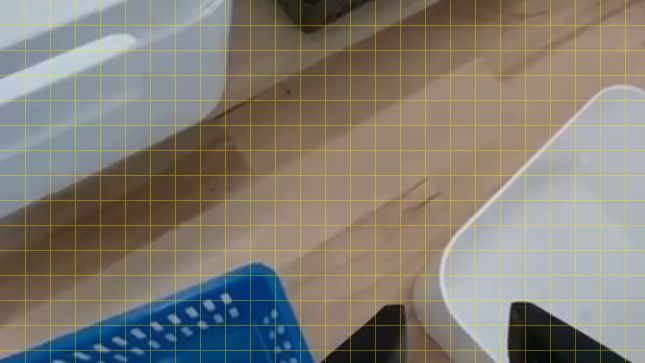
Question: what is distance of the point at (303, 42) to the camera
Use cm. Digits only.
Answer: 26.6

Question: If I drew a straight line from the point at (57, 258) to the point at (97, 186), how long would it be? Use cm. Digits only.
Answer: 3.8

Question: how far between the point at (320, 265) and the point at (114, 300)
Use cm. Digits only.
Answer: 9.6

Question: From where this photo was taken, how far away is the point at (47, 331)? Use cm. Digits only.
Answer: 26.3

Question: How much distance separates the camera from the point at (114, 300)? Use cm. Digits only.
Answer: 26.9

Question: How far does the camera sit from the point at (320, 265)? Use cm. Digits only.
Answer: 28.1

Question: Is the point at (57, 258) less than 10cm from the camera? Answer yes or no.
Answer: no

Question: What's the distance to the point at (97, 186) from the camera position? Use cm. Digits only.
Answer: 28.5

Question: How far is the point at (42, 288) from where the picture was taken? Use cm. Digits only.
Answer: 26.9

